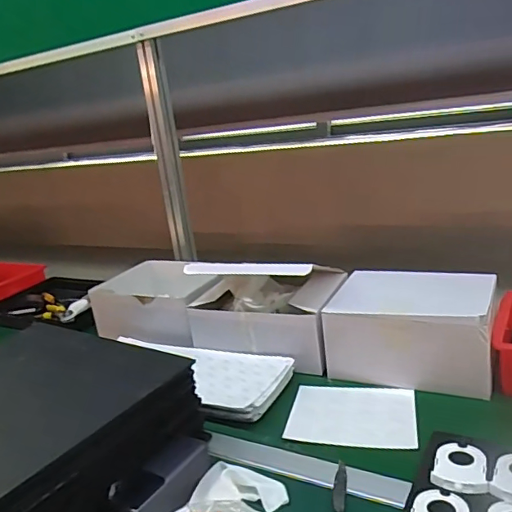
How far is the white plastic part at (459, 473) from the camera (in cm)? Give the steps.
Edge pixels: (431, 471), (487, 470)
True size ≈ 6.6 cm
Apparent size = sqrt((487 - 431)^2 + (471 - 470)^2) = 56 px
Focal length ≈ 510 px
Depth = focal length * true size / apparent size = 510 * 6.6 / 56 = 60.1 cm
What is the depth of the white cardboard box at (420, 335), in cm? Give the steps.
Edge pixels: (323, 335), (491, 335)
True size ≈ 27.6 cm
Apparent size = 491 - 323 = 168 px
Depth = focal length * true size / apparent size = 510 * 27.6 / 168 = 83.8 cm
